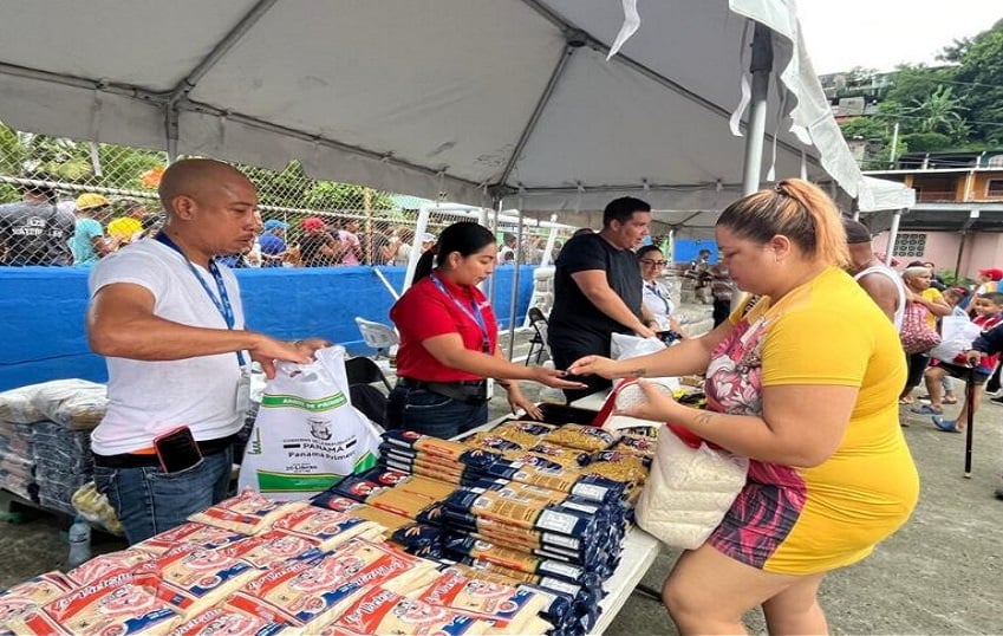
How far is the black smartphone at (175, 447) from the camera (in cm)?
165.2
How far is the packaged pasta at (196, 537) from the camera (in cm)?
126.4
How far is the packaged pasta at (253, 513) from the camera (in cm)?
136.7
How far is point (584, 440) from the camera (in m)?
2.18
